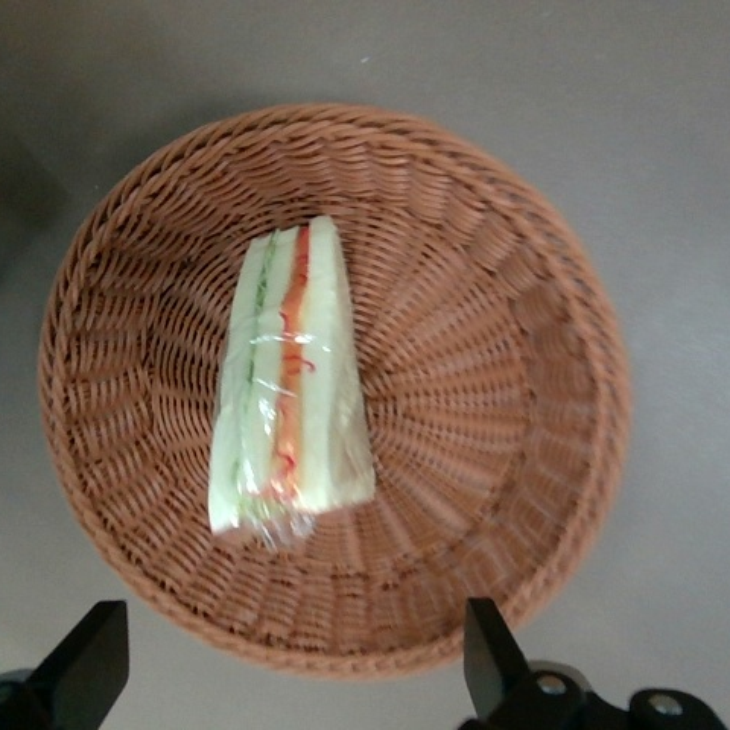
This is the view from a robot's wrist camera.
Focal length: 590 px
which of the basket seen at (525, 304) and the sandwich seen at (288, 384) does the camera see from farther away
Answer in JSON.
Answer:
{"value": "basket"}
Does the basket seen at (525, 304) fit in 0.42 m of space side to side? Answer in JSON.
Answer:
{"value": true}
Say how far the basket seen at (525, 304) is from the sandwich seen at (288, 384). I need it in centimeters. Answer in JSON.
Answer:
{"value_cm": 13.2}
